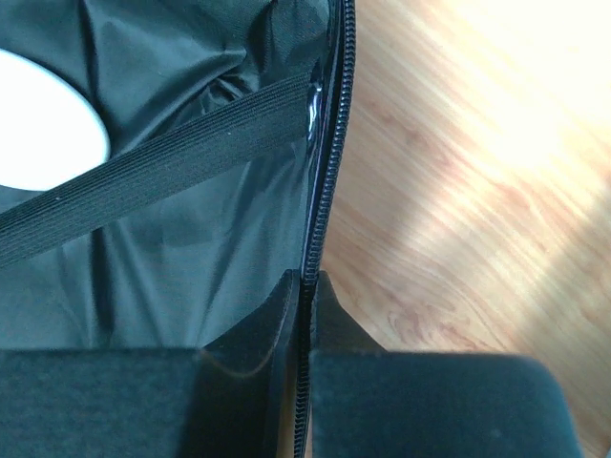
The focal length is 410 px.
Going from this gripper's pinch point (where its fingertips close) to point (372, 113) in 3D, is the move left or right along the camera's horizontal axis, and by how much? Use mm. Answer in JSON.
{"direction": "right", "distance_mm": 37}

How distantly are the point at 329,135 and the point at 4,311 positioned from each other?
240 mm

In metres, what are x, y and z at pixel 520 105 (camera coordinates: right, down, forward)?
(0.118, -0.068, 0.218)

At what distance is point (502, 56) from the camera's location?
0.22 m

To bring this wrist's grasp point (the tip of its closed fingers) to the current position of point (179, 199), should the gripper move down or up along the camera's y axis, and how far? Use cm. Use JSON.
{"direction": "up", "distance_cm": 3.5}

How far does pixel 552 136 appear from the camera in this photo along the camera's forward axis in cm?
21.7

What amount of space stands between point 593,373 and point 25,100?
341 mm

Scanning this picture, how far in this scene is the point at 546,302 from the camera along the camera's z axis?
0.728 feet

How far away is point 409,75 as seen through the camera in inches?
8.82

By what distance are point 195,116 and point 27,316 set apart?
0.515ft

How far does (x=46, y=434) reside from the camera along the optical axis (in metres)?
0.03

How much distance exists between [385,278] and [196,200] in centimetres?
11.5

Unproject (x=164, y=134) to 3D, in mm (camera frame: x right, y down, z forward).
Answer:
(-71, -48, 211)

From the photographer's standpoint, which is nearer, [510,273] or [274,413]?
[274,413]

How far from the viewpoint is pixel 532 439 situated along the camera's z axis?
2.9cm

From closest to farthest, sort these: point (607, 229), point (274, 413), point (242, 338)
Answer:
point (274, 413) → point (242, 338) → point (607, 229)

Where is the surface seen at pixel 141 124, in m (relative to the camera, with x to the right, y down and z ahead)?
(-0.088, -0.057, 0.226)

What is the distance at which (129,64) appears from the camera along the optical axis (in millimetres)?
221

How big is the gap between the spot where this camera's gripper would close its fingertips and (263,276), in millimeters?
87

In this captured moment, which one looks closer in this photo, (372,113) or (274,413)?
(274,413)

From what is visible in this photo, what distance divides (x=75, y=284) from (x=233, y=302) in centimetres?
9.4

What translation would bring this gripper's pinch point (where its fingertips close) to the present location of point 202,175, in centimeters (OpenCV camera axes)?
(-5.5, -4.7, 7.1)

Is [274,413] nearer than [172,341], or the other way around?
[274,413]

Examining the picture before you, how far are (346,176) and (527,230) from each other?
0.10 metres

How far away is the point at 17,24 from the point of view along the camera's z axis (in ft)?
0.73

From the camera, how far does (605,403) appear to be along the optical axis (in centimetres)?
22.1

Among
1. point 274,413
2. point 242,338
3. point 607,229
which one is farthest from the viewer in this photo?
point 607,229
